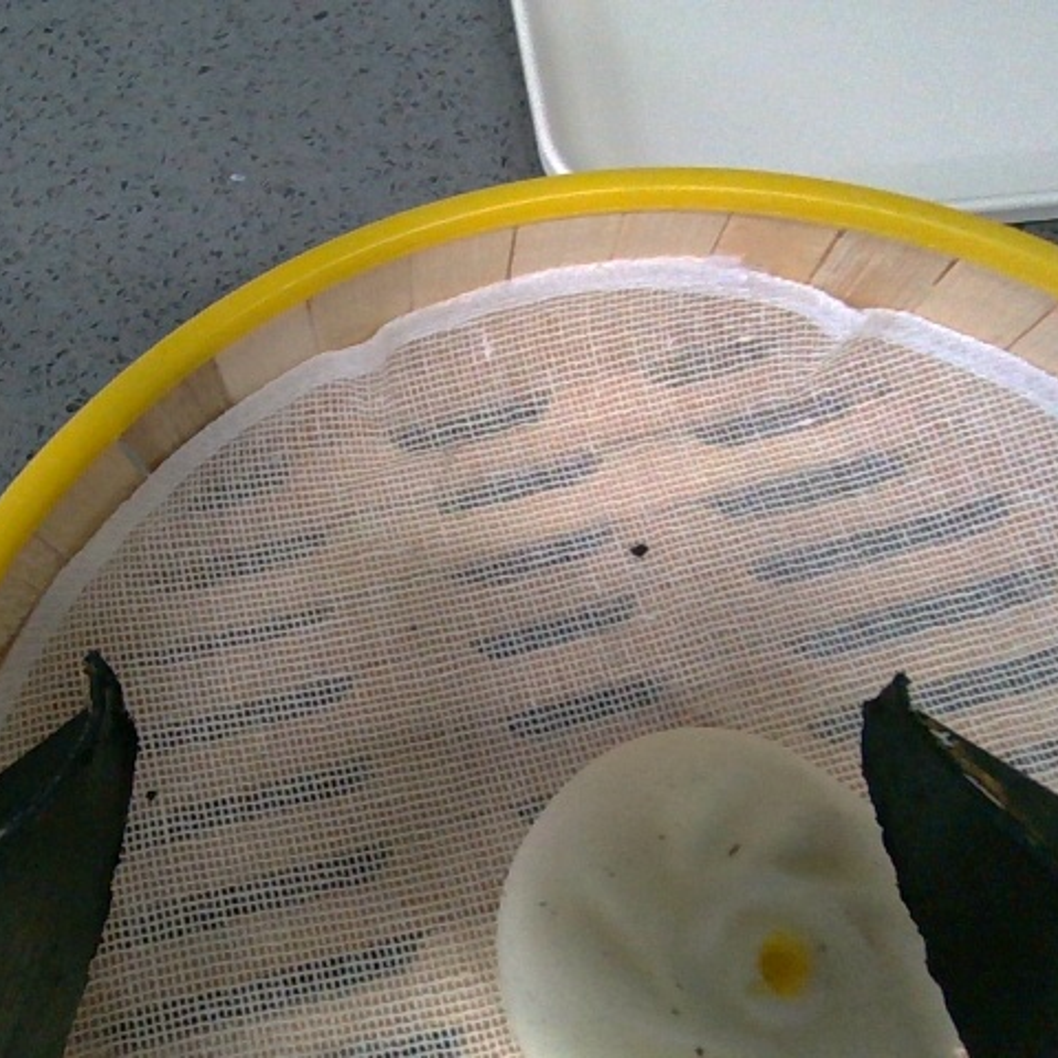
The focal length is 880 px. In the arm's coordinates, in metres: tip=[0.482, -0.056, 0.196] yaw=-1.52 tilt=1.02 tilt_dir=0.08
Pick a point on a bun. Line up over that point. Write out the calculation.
Bun: at (708, 904)
Spot straight below the gripper: (475, 801)
Gap right in the picture ≈ 0.027 m
Gap up in the picture ≈ -0.018 m
Picture right, in the arm's axes = (cos(yaw), sin(yaw)) = (cos(-1.52), sin(-1.52)) = (0.051, -0.999)
Picture up, in the arm's axes = (-sin(yaw), cos(yaw)) = (0.999, 0.051)
Move = gap right × picture right + gap up × picture up = 0.027 × (0.051, -0.999) + (-0.018) × (0.999, 0.051) = (-0.017, -0.028) m
Target = tip + move = (0.482, -0.056) + (-0.017, -0.028) = (0.465, -0.084) m
Length of the move = √((-0.017)² + (-0.028)²) = 0.033 m
Lined up to begin with (within 0.02 m)? 0.033 ≥ 0.02, so no
